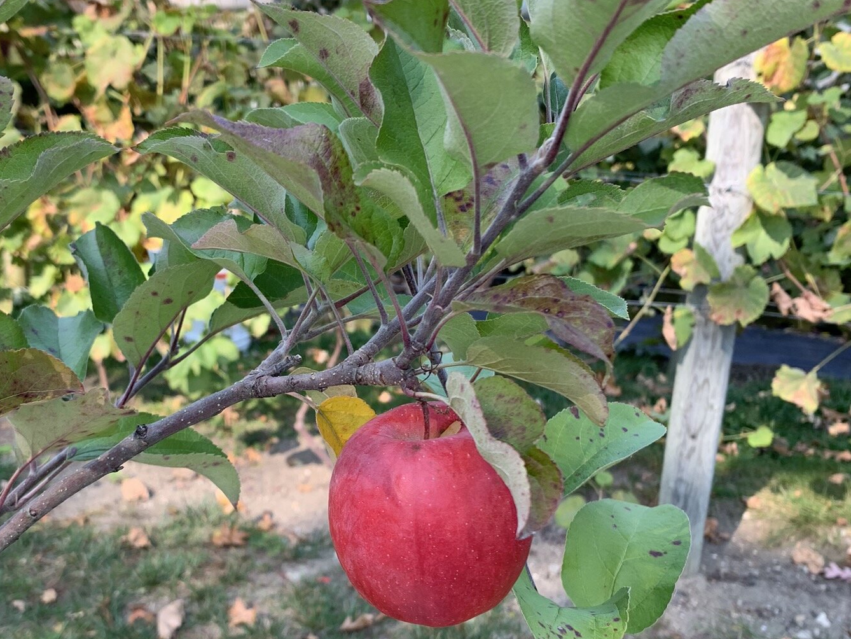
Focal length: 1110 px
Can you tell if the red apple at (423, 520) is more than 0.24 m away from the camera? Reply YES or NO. YES.
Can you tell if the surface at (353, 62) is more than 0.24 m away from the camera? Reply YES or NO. YES.
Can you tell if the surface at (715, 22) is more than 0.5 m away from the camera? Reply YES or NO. NO.
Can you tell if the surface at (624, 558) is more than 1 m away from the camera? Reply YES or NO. NO.
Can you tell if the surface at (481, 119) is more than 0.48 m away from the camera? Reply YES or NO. NO.
